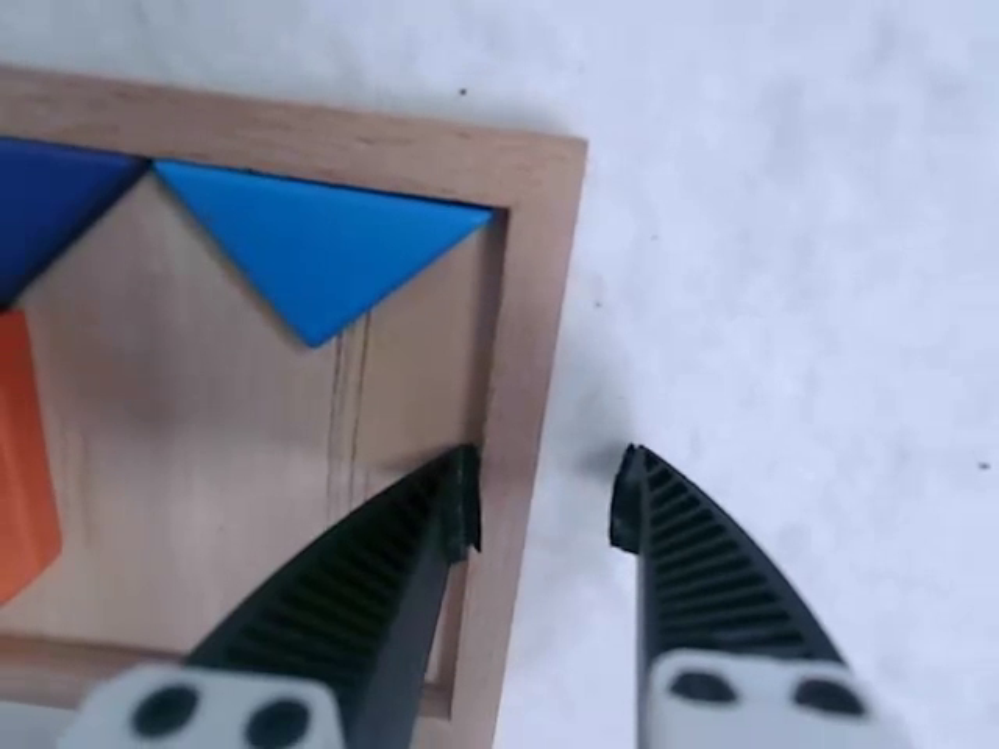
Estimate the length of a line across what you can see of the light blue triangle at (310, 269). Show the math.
Physical size ≈ 2.4 cm
Opposite edges: (300, 336), (323, 184)
Size in the image = √((323 - 300)² + (336 - 184)²) = 154 px
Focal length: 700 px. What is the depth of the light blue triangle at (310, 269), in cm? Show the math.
Distance = focal length × physical size / size in the image = 700 × 2.4 / 154 = 10.9 cm
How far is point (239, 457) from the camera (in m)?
0.123
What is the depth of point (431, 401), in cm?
11.8
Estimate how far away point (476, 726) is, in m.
0.140
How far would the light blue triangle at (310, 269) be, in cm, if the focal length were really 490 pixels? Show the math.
Distance = focal length × physical size / size in the image = 490 × 2.4 / 154 = 7.6 cm
